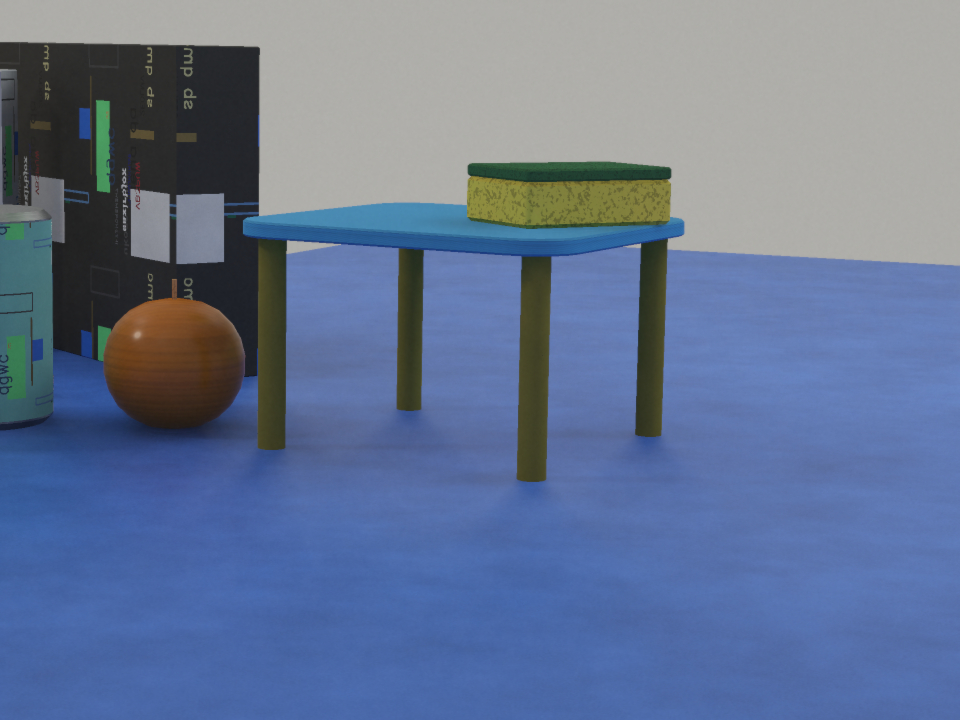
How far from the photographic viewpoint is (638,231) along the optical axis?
1017 mm

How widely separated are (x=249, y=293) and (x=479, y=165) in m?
0.271

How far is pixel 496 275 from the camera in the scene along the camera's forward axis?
1.865 m

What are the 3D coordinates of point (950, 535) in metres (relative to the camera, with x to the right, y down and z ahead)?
(0.195, 0.073, 0.876)

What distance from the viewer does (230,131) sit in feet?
4.044

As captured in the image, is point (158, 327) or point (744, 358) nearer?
point (158, 327)

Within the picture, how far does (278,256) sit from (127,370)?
4.01 inches

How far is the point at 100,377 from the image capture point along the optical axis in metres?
1.249

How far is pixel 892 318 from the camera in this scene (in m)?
1.609

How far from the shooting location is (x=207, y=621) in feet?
2.370

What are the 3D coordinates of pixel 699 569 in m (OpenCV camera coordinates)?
(0.084, 0.080, 0.809)

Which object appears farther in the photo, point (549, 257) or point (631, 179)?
point (631, 179)

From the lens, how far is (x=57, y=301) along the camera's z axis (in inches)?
53.27

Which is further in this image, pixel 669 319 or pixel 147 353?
pixel 669 319

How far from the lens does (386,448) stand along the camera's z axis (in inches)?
41.06

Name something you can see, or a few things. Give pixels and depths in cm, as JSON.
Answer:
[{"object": "box", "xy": [141, 179], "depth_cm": 125.0}]

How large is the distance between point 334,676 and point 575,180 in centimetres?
40.1

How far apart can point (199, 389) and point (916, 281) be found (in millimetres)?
986
